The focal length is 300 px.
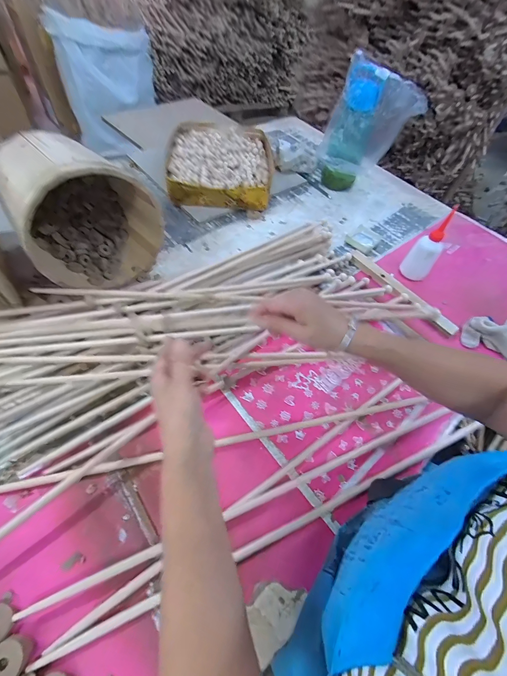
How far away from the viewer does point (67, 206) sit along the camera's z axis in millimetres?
594

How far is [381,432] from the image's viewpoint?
1.580 ft

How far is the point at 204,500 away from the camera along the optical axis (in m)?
0.286

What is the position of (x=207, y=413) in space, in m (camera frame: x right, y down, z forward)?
(-0.073, 0.122, 0.488)

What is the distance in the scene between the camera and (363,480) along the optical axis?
434 mm

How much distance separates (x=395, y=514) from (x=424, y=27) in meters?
1.616

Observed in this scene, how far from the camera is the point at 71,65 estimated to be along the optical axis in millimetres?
1597

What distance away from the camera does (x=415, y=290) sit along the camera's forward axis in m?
0.662

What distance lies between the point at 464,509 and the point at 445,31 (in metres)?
1.568

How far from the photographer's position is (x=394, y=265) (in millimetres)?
726

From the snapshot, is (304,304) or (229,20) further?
(229,20)

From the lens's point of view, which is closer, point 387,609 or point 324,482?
point 387,609

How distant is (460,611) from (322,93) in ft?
5.859

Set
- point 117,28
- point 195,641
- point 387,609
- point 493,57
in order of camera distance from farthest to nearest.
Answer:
1. point 117,28
2. point 493,57
3. point 195,641
4. point 387,609

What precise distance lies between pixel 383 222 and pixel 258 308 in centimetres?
62.3

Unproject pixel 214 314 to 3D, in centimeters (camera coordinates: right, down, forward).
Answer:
(-6.8, -4.3, 53.1)

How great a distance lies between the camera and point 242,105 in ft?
7.600

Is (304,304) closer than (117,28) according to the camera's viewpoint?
Yes

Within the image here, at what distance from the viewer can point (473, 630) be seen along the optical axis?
0.543 feet

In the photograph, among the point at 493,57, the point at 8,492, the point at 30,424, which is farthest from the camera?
the point at 493,57

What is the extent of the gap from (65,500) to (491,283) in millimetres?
975

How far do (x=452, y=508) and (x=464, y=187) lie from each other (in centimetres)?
187.9

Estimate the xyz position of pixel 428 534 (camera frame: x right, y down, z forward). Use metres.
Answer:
(0.133, 0.148, 0.221)
